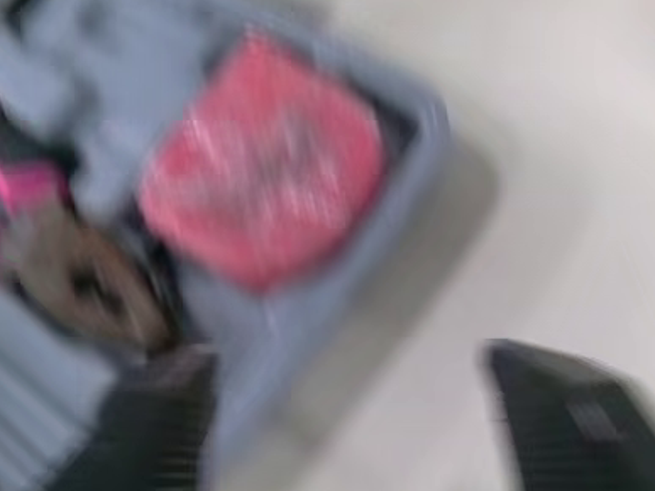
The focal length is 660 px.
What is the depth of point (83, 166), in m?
0.183
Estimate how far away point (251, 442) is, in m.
0.161
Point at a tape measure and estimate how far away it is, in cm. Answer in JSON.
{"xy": [261, 183], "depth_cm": 15.6}
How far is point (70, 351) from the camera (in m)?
0.166
